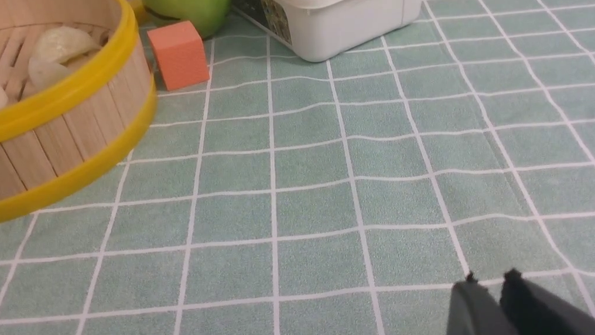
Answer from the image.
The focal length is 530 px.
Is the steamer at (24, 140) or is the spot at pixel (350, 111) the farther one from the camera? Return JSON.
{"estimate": "spot at pixel (350, 111)"}

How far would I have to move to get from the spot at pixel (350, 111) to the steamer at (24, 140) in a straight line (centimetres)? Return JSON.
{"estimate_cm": 20.8}

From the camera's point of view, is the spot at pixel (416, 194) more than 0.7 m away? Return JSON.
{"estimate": false}

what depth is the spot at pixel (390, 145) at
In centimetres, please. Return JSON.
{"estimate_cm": 34.4}

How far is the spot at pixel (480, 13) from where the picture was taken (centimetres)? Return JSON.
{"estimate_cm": 46.7}

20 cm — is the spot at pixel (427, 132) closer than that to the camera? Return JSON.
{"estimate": false}

